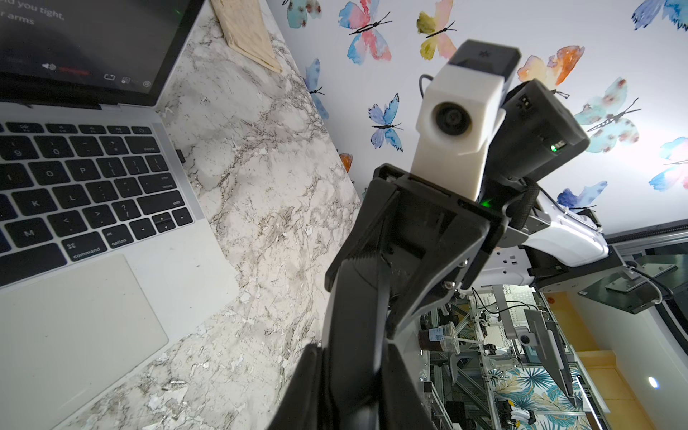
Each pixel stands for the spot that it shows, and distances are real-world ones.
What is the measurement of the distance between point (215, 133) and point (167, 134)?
0.248 ft

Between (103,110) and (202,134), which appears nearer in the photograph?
(103,110)

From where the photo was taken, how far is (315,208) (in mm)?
510

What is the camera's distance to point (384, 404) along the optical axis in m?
0.06

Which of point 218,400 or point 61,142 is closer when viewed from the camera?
point 61,142

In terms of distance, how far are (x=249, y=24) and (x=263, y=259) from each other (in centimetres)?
41.8

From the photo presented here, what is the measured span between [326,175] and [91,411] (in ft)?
1.64

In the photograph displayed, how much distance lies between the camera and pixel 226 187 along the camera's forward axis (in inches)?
12.89

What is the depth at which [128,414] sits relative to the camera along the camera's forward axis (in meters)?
0.19

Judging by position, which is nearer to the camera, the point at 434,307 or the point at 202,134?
the point at 434,307

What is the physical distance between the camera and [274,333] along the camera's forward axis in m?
0.34

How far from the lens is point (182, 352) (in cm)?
23.3

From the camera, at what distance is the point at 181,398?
8.81 inches

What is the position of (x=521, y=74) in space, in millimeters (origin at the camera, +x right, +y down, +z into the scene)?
(395, -306, 545)

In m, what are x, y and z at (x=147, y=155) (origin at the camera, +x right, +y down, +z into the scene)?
(-0.202, -0.060, 0.244)

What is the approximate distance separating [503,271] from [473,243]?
39.6 cm

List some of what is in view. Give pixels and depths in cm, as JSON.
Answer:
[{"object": "wireless mouse receiver", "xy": [180, 155], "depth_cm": 27.6}]

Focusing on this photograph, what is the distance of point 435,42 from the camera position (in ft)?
1.83
